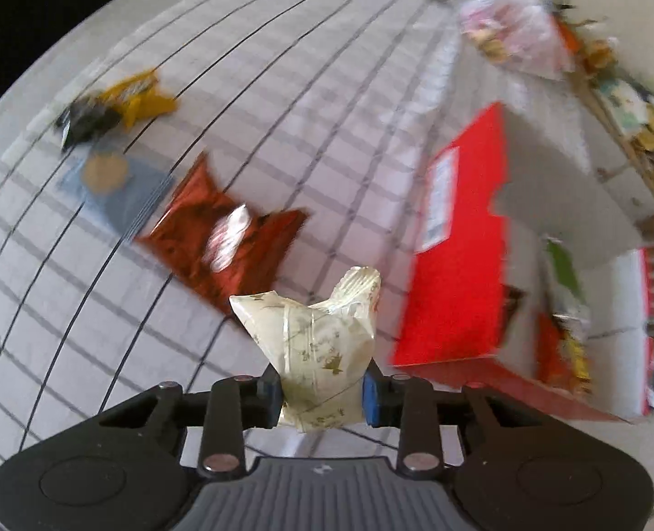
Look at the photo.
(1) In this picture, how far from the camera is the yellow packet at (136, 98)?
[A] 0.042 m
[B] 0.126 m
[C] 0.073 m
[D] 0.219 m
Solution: D
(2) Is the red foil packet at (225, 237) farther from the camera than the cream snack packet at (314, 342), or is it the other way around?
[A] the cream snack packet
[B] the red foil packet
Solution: B
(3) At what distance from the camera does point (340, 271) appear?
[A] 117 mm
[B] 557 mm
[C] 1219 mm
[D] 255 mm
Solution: D
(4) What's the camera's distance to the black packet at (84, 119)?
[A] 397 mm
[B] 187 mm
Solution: B
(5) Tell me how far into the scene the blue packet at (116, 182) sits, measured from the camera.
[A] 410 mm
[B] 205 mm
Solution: B
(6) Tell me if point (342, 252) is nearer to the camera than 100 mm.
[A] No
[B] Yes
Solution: A
